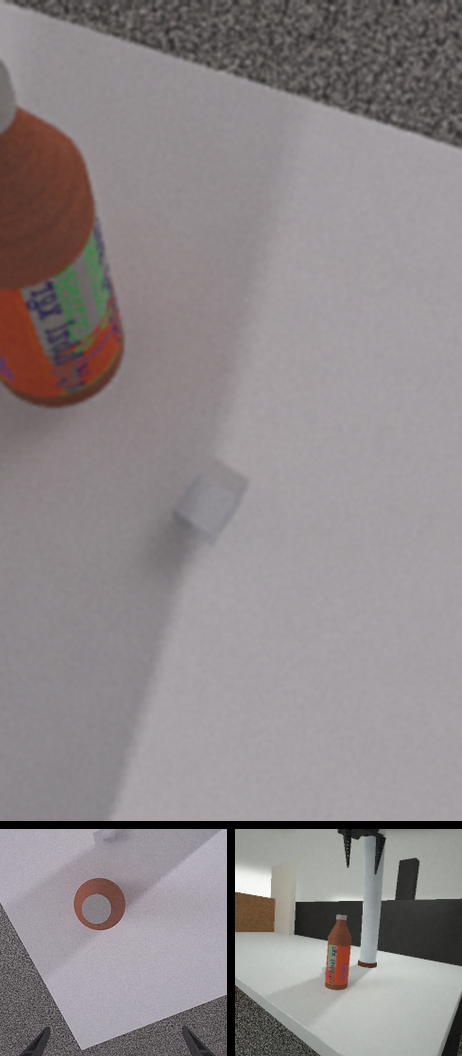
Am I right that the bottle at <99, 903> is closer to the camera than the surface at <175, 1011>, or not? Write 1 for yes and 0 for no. 1
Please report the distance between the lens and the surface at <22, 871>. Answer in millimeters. The surface at <22, 871> sits about 417 millimetres away.
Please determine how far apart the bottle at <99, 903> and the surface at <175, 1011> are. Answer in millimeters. Roughly 360 millimetres in a straight line.
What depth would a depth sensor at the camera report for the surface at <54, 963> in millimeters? I'd say 461 millimetres.
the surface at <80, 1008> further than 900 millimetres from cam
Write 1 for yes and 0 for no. 0
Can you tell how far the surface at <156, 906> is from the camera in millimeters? The camera is 435 millimetres from the surface at <156, 906>.
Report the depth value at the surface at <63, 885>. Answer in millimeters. Looks like 424 millimetres.
